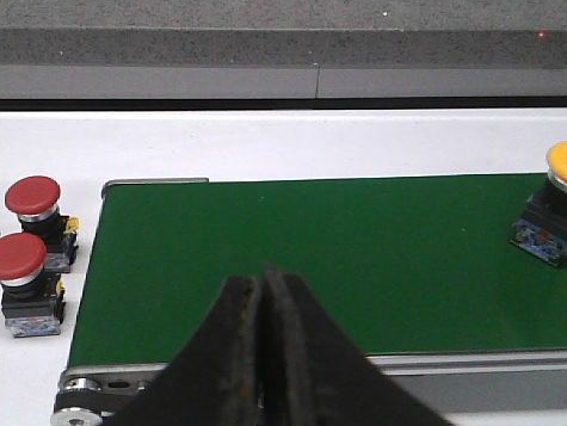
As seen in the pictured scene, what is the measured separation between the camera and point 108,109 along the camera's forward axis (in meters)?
0.619

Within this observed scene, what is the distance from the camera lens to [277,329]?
0.104m

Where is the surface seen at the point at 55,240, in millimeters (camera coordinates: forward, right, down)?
(438, -172, 21)

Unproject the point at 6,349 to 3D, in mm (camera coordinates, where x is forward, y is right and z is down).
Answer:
(409, -193, 94)

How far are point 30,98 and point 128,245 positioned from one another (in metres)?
0.306

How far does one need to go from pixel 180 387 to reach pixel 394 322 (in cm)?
29.8

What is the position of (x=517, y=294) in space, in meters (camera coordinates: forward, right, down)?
(0.377, 0.145, 0.050)

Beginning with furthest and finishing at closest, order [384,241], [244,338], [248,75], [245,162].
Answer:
[248,75]
[245,162]
[384,241]
[244,338]

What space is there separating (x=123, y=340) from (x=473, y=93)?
0.462 metres

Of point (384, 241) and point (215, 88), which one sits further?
point (215, 88)

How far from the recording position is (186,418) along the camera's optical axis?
0.067 m

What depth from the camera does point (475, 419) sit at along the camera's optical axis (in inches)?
15.38

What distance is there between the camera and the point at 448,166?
567 millimetres

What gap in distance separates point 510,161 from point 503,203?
0.518 feet

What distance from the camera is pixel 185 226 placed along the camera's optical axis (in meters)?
0.408

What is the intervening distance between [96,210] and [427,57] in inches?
13.92

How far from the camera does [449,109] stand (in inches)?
25.05

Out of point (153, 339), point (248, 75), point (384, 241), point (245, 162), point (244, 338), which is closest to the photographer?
point (244, 338)

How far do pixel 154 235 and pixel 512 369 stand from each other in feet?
0.783

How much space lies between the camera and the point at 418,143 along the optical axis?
589 mm

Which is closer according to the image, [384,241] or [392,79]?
[384,241]

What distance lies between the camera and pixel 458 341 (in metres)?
0.351

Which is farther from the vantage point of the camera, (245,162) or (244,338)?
(245,162)
